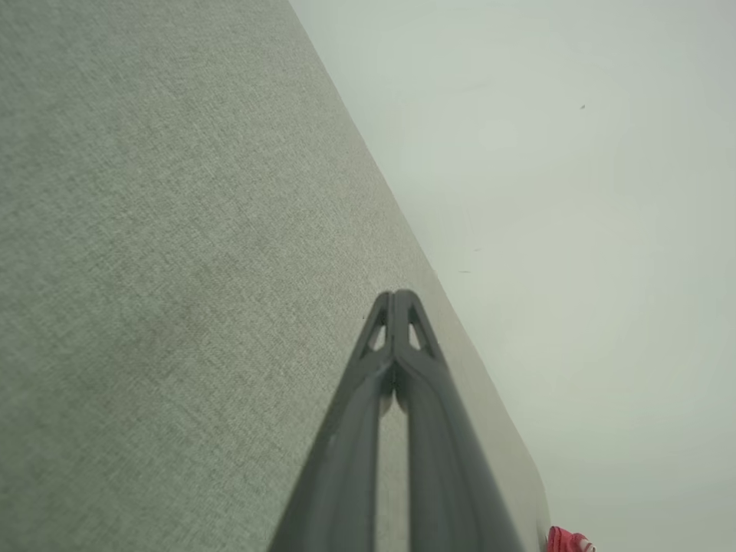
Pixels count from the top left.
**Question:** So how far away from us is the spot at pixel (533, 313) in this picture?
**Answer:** 63.1 centimeters

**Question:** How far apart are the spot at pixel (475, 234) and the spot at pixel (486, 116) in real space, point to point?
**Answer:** 17.4 centimeters

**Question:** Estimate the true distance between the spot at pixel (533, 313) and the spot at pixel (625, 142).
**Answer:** 29.5 centimeters

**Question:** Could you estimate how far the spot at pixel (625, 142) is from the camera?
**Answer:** 48.4 centimeters

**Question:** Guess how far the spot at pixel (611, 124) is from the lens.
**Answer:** 47.5 centimeters

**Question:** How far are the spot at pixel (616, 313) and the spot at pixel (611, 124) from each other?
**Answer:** 31.0 centimeters

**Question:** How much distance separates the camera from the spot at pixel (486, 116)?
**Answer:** 50.6 centimeters

